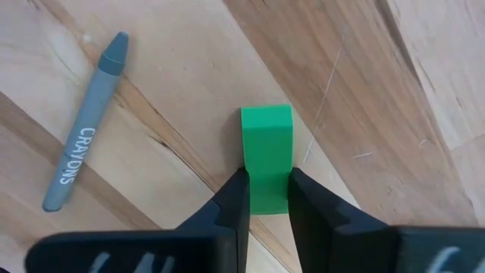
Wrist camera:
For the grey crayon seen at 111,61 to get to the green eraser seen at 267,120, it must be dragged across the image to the right.
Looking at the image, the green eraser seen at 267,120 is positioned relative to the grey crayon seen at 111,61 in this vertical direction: down.
